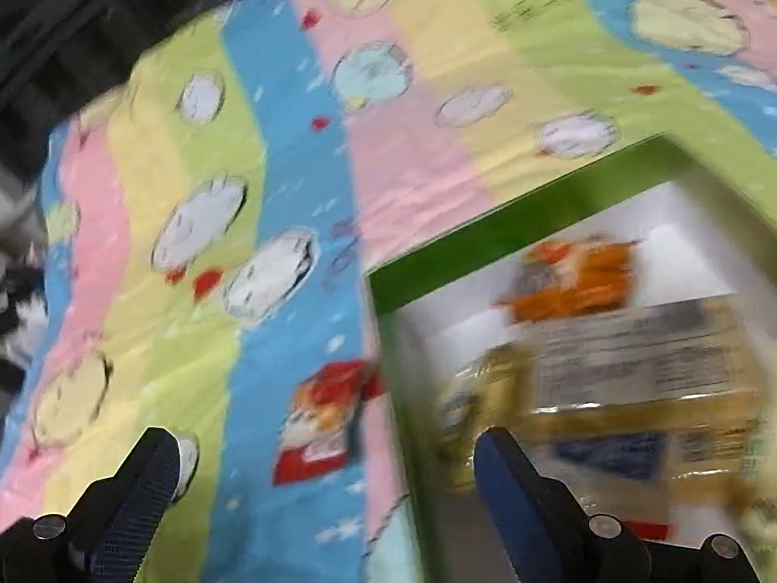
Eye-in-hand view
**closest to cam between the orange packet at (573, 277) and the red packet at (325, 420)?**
the orange packet

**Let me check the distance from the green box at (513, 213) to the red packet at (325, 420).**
16.1cm

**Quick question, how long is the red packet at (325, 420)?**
7.8cm

